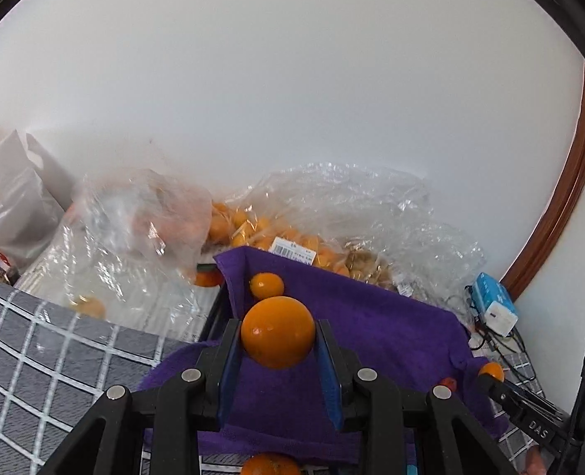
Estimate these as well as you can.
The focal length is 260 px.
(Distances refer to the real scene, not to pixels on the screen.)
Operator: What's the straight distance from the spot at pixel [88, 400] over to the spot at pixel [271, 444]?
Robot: 14.0 cm
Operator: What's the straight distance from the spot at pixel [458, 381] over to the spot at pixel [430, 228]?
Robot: 24.5 cm
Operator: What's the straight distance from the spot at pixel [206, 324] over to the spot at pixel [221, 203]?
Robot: 21.3 cm
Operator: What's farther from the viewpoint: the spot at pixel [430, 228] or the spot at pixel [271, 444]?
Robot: the spot at pixel [430, 228]
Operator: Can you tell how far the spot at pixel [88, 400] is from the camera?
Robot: 11.4 cm
